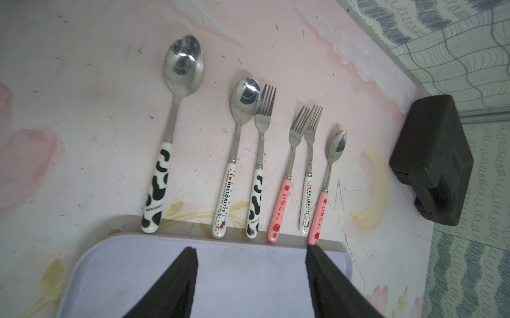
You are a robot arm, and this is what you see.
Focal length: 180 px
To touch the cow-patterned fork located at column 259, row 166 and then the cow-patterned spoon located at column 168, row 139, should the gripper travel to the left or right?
Left
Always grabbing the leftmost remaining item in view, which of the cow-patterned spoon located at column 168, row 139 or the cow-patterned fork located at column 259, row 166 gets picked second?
The cow-patterned fork
